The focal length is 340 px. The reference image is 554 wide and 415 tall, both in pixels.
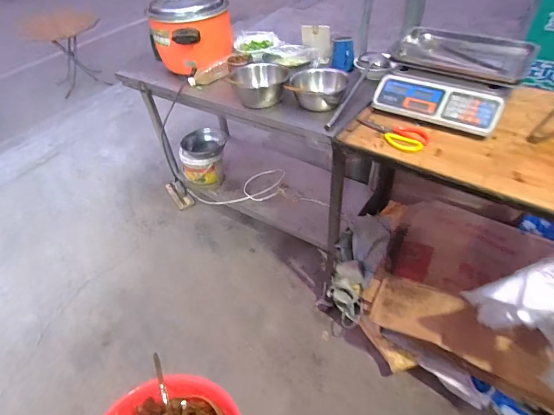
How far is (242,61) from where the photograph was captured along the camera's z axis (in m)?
1.277

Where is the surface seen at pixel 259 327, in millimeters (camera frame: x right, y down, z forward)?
(-76, 506, 1434)

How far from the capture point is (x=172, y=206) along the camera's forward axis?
1.934 m

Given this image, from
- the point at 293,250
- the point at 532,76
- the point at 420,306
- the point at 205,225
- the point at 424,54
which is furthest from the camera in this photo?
the point at 205,225

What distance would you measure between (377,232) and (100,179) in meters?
1.752

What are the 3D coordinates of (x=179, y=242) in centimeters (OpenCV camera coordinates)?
(-50.7, 18.1, 176.6)

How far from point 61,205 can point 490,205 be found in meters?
2.232

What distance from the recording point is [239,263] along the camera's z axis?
1672 mm

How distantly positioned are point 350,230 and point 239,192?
649mm

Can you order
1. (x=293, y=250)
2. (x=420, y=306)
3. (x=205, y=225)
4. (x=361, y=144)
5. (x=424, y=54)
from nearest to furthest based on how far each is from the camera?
1. (x=361, y=144)
2. (x=424, y=54)
3. (x=420, y=306)
4. (x=293, y=250)
5. (x=205, y=225)

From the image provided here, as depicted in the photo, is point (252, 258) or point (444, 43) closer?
point (444, 43)

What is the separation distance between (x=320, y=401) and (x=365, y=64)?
121.5cm

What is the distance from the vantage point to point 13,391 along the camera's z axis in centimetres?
131.8

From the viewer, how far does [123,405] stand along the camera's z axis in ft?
1.487

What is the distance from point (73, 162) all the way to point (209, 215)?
1138mm

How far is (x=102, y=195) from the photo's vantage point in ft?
6.793

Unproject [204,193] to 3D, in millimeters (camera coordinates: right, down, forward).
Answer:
(-379, -71, 1783)

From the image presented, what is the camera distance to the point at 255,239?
5.852 feet

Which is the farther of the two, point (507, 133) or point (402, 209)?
point (402, 209)

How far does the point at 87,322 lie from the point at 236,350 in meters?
0.676

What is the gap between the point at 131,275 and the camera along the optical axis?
5.394 feet

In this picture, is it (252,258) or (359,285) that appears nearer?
(359,285)

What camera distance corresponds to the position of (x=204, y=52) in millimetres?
1357
